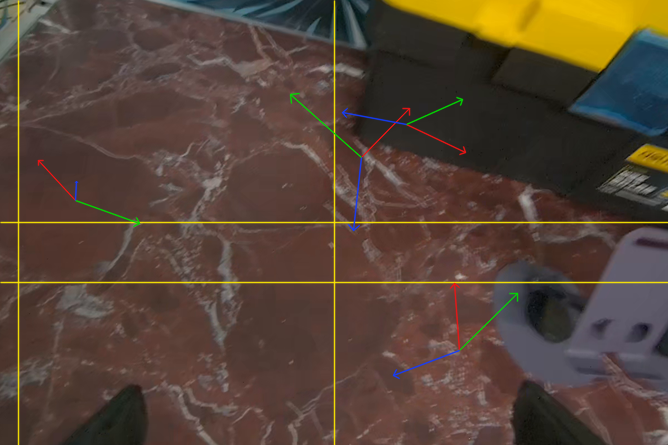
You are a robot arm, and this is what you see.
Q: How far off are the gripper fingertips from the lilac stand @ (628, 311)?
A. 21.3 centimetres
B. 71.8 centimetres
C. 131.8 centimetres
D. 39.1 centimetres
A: A. 21.3 centimetres
